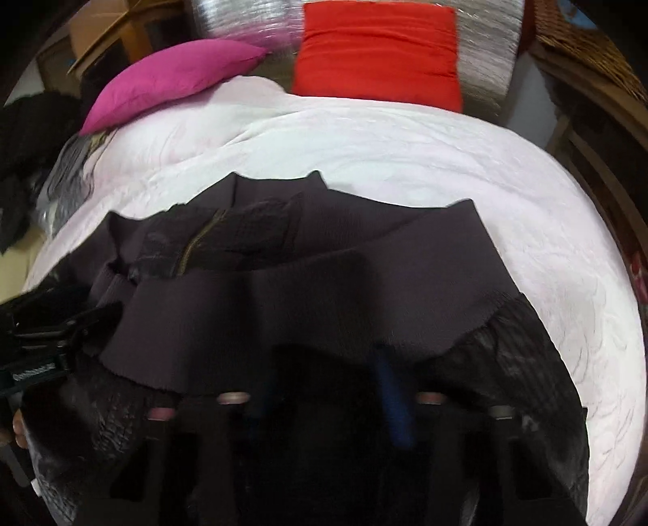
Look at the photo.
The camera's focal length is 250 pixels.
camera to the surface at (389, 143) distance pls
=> Around 10.5 in.
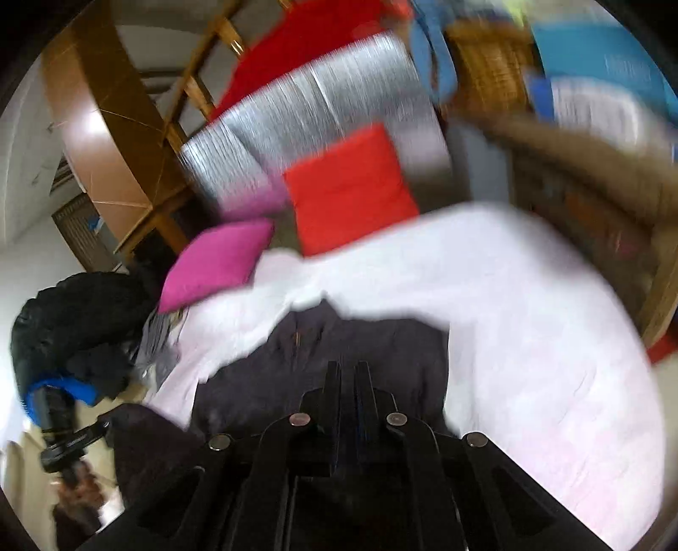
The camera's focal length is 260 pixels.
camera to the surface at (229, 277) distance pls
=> Around 25.3 in.
